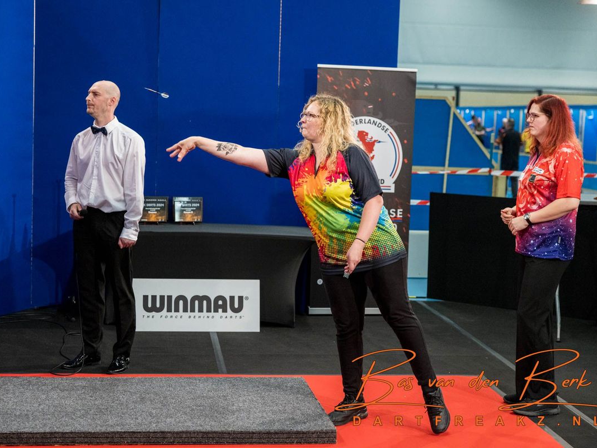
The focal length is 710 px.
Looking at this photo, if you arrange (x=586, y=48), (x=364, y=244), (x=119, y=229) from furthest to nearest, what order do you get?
(x=586, y=48)
(x=119, y=229)
(x=364, y=244)

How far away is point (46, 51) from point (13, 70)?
0.35 meters

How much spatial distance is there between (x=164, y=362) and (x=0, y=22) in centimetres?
277

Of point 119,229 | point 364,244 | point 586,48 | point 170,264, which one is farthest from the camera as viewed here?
point 586,48

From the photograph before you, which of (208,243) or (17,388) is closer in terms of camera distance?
(17,388)

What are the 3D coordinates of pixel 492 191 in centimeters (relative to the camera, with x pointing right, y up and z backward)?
(287, 48, -1053)

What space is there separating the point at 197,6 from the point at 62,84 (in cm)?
123

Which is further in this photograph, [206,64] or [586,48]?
[586,48]

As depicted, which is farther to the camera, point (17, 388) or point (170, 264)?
point (170, 264)

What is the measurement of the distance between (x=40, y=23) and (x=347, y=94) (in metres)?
2.45

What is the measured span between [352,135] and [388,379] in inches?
58.3

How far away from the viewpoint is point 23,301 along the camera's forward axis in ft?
17.9

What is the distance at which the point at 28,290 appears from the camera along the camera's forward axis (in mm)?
5491

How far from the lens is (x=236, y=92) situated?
5679 millimetres

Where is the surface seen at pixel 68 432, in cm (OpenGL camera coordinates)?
(-90, -81, -274)

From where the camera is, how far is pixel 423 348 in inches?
121

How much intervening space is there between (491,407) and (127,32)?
3875 millimetres

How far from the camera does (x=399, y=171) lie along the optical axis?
5.68m

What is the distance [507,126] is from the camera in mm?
11914

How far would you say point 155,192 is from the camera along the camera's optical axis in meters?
5.67

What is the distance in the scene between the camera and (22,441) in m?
2.73

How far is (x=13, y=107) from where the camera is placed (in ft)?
17.2

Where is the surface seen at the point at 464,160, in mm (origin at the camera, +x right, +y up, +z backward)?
(2383, 911, -10204)
